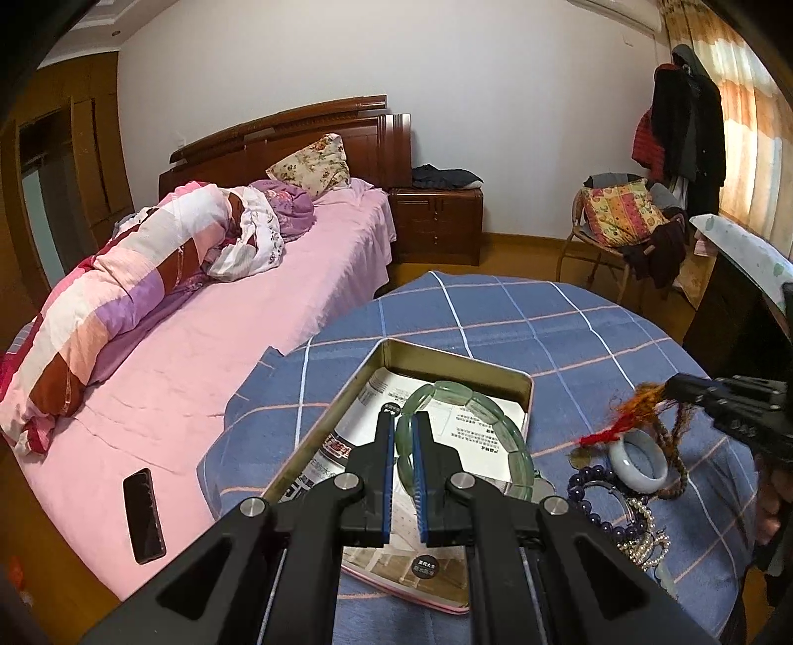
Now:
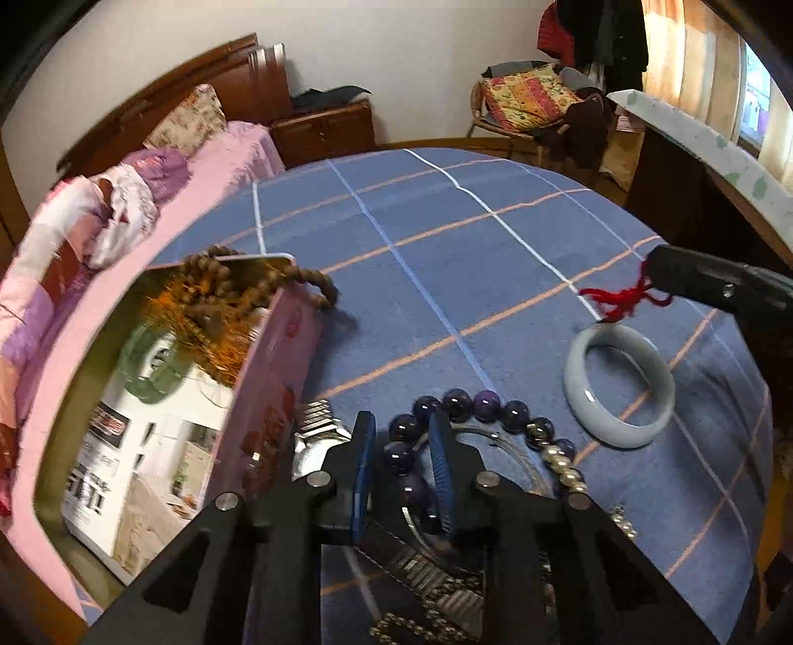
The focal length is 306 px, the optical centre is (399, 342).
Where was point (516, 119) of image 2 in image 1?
[610, 234]
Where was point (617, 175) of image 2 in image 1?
[688, 290]
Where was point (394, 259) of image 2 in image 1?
[558, 379]
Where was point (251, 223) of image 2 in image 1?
[453, 322]
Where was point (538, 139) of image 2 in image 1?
[626, 257]
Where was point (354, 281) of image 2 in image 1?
[536, 389]
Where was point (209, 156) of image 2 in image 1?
[332, 206]
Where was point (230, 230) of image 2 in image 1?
[432, 321]
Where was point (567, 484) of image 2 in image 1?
[641, 513]
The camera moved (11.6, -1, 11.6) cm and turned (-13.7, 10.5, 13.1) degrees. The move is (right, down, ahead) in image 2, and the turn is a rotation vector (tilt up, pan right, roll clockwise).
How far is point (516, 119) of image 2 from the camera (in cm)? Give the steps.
In image 1: (610, 234)
Lens distortion: too large to triangulate
Estimated depth ≈ 97.2 cm
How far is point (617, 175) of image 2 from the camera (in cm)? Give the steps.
In image 1: (688, 290)
Lens distortion: too large to triangulate
Estimated depth ≈ 147.4 cm
